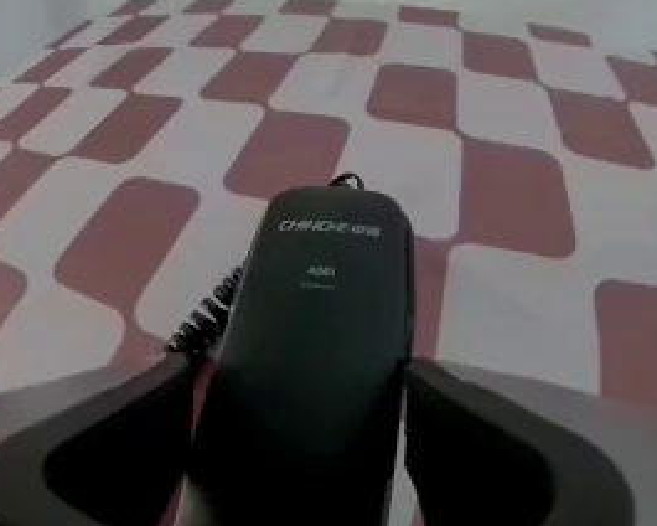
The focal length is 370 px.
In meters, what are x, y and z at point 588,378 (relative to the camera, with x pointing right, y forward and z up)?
(0.110, 0.148, -0.053)

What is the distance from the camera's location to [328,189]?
0.401ft

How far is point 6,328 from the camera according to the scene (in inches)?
6.34

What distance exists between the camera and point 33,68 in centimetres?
32.5

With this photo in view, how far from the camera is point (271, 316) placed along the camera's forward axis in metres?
0.106

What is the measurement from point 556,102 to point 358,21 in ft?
0.692

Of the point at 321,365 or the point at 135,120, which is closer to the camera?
the point at 321,365

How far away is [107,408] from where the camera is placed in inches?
2.65

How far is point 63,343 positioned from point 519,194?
0.827 feet

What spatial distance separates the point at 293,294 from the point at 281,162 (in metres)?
0.135

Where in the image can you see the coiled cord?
(197, 326)

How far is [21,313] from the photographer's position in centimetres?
16.6

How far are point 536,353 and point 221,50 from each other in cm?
34.4

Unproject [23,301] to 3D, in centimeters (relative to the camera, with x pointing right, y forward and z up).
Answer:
(-16.3, 17.0, -2.9)

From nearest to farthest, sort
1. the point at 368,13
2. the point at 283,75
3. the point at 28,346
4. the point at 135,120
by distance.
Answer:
the point at 28,346 → the point at 135,120 → the point at 283,75 → the point at 368,13

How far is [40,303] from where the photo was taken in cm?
17.0

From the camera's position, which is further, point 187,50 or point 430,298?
point 187,50

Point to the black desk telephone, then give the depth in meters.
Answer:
(303, 279), 0.109 meters

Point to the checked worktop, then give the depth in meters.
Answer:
(611, 204), 0.196 meters

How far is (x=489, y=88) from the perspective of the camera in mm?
259
